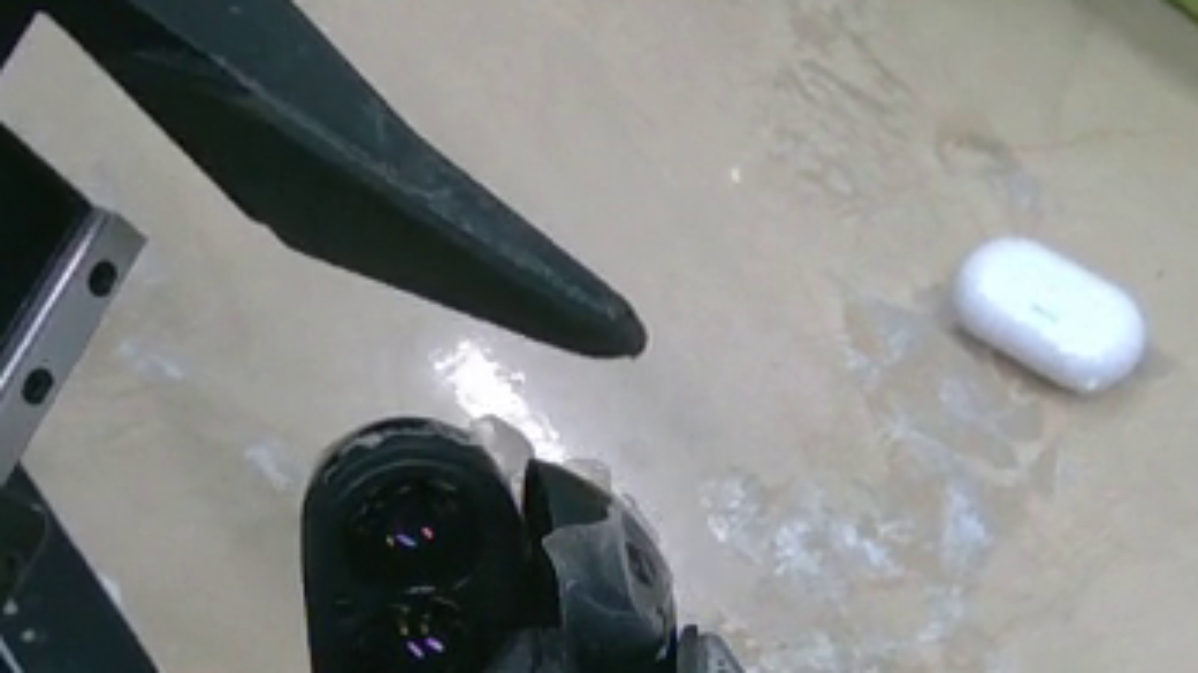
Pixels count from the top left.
[request] What is the longest measurement of the smooth white pill-shaped charging case in centimetres? No need to be exact.
[reply] 7 cm
[request] Would a ruler show the smooth white pill-shaped charging case as wider than 1.6 cm? (yes/no)
[reply] yes
[request] Estimate the distance from the camera to the smooth white pill-shaped charging case. [centimetres] No need to be exact.
[reply] 46 cm
